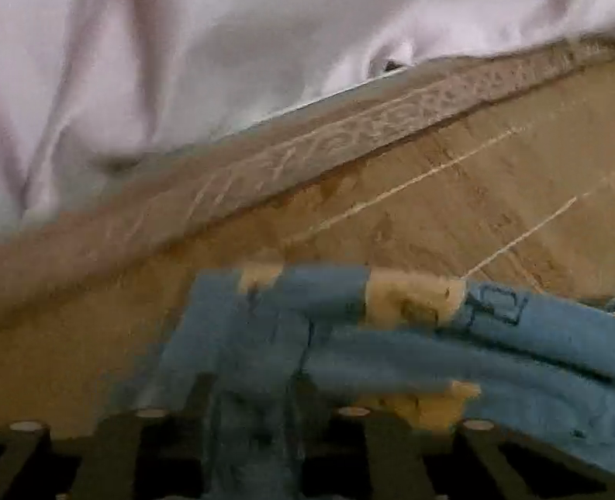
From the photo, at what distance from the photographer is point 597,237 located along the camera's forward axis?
0.31 m

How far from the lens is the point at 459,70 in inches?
14.95

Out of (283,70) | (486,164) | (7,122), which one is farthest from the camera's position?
(486,164)

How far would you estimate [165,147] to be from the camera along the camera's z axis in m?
0.28

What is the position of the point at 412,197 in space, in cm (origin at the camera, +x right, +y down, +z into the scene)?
(5.7, -2.8, 30.5)

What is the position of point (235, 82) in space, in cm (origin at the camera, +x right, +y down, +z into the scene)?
(-3.5, -8.3, 27.4)

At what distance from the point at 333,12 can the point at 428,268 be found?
5.47 inches

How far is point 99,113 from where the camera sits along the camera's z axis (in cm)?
24.8

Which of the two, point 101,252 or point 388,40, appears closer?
point 101,252

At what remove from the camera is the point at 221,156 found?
297 millimetres

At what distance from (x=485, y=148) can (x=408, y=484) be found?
0.30 m

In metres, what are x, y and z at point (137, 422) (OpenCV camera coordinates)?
(-0.029, 0.030, 0.094)

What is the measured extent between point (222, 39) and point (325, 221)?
10.2cm

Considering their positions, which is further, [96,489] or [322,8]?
[322,8]

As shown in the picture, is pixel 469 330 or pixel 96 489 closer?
pixel 96 489

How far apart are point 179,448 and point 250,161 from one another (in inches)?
8.75

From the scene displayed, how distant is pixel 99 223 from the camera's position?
0.861 feet

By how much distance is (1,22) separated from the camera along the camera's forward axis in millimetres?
210

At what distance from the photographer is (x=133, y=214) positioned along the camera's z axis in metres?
0.27

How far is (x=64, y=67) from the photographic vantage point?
23.8cm

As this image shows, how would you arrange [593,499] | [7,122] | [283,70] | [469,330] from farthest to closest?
[283,70], [7,122], [469,330], [593,499]

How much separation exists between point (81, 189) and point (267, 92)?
110mm

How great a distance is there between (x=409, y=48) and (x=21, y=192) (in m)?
0.26
